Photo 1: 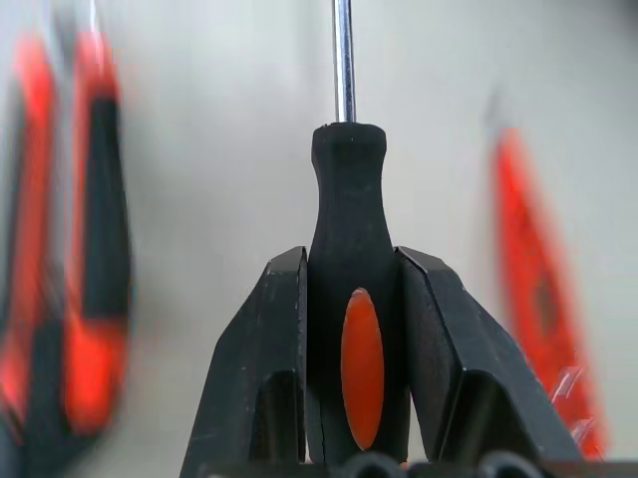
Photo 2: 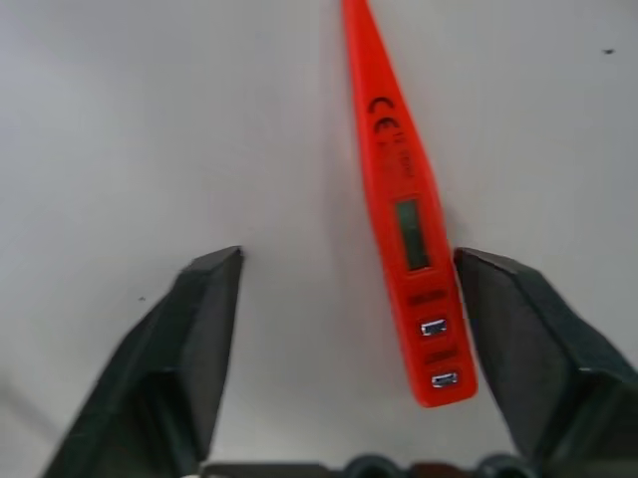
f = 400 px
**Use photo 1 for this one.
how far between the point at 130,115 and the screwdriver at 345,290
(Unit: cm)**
Somewhere around 9.9 cm.

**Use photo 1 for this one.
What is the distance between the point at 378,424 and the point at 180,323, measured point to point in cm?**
Just about 6.7 cm.

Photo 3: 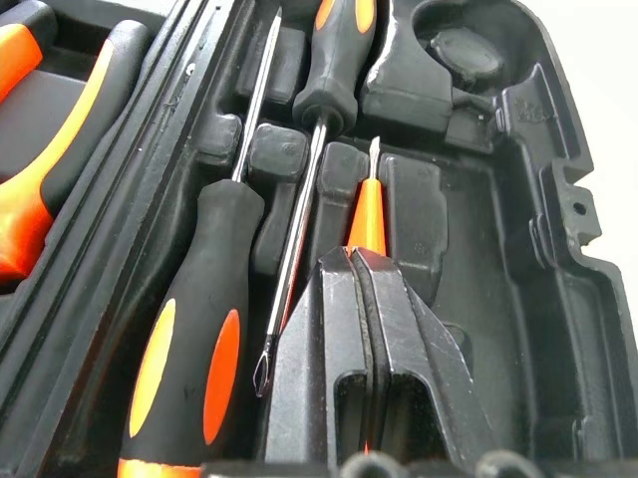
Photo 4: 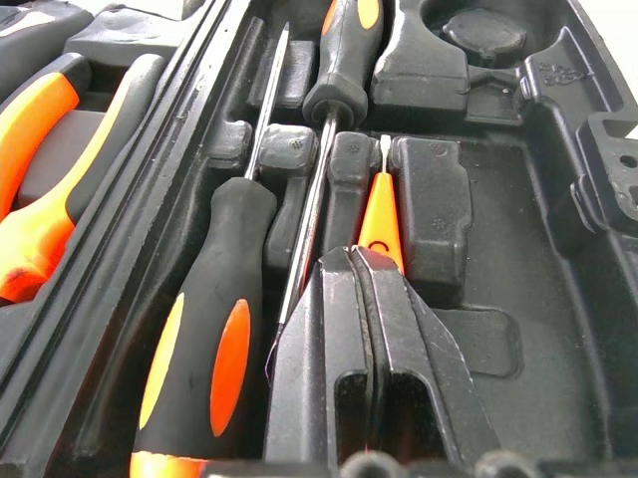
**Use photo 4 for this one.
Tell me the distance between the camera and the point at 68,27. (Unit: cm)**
The point at 68,27 sits about 16.6 cm away.

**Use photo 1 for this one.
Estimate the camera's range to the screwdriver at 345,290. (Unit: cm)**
Depth: 8.0 cm.

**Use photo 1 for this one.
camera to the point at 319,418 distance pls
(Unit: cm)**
It's about 7.6 cm away.

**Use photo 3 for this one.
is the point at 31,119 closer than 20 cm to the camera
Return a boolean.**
True

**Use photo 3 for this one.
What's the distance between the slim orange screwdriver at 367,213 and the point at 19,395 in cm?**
Around 9.4 cm.

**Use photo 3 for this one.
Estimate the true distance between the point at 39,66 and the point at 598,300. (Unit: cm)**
Close to 19.7 cm.

